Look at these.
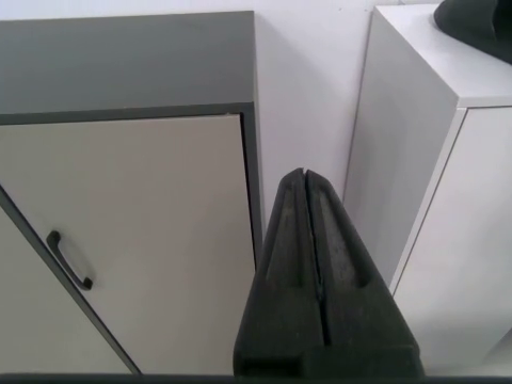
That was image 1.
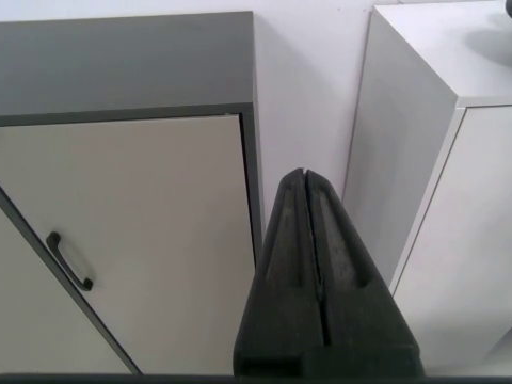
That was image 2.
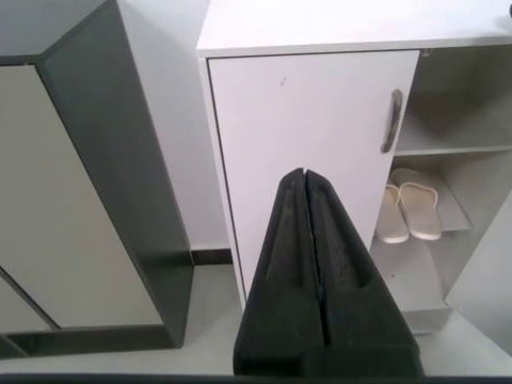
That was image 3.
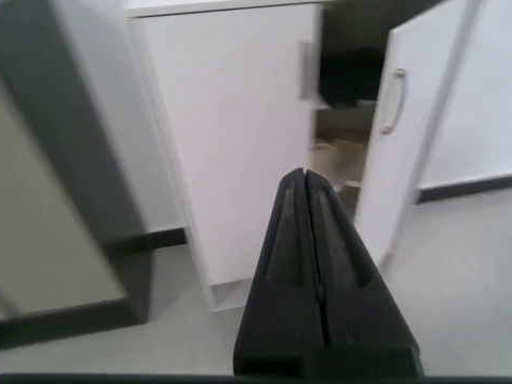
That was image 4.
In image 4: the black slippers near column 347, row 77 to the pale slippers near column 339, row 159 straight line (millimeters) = 226
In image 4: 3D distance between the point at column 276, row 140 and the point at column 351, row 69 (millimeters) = 274
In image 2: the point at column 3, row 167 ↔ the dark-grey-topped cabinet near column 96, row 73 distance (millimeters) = 128
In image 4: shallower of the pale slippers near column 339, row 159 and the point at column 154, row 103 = point at column 154, row 103
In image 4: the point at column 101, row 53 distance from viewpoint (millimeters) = 808
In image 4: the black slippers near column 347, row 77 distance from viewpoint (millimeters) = 757
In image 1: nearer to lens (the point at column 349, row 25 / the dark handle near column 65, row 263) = dark handle near column 65, row 263
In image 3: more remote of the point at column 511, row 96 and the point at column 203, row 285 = point at column 203, row 285
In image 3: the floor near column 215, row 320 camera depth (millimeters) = 1051
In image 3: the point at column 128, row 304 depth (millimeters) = 813
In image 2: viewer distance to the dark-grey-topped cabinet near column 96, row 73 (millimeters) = 368
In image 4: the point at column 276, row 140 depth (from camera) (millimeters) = 664
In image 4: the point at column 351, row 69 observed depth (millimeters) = 778
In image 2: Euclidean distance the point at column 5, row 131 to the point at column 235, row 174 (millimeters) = 211
